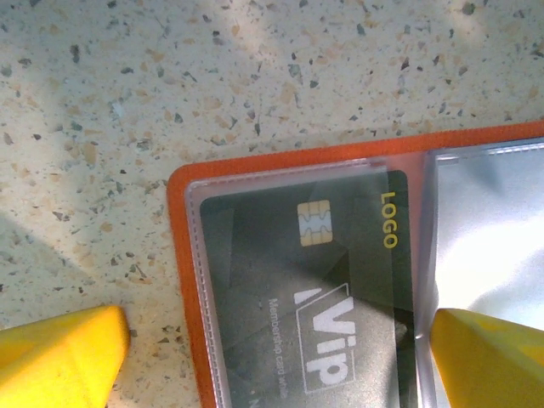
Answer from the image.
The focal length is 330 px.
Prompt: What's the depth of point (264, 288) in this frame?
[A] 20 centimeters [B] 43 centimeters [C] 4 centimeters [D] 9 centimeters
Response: D

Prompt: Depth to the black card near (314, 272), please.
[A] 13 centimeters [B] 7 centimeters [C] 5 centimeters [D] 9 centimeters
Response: D

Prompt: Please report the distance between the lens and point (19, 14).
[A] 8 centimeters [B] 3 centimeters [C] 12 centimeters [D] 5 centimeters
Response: A

